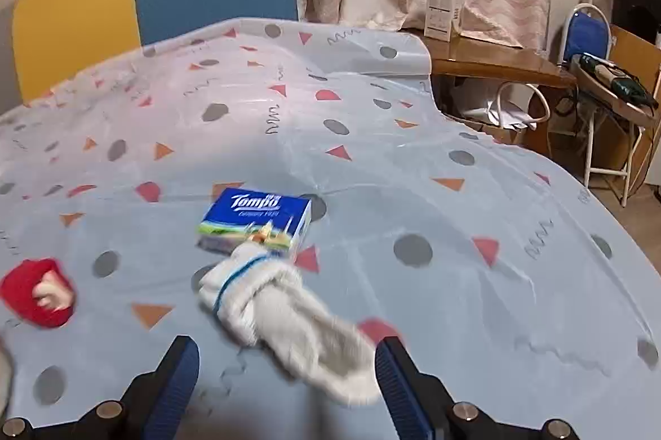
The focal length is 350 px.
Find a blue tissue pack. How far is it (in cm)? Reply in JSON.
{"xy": [257, 219], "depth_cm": 25.3}
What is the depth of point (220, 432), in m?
0.172
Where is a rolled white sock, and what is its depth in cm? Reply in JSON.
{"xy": [288, 318], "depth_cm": 18.4}
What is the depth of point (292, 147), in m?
0.328
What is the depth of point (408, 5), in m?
0.723
